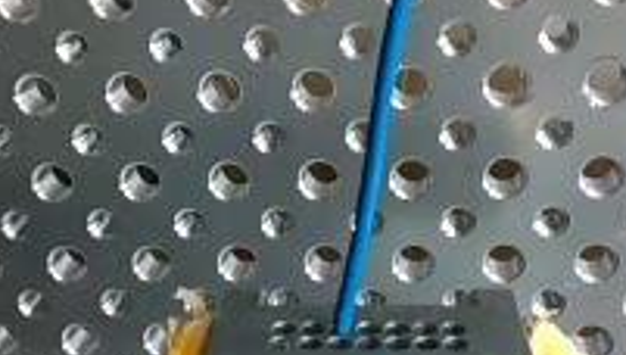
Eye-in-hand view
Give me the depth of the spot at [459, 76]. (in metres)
around 0.193 metres

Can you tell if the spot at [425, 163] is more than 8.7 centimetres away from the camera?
yes

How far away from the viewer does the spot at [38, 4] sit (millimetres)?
around 200 millimetres

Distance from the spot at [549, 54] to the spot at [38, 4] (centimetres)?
around 10.6 centimetres

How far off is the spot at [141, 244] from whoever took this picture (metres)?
around 0.215 metres

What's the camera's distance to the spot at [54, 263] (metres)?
around 0.220 metres

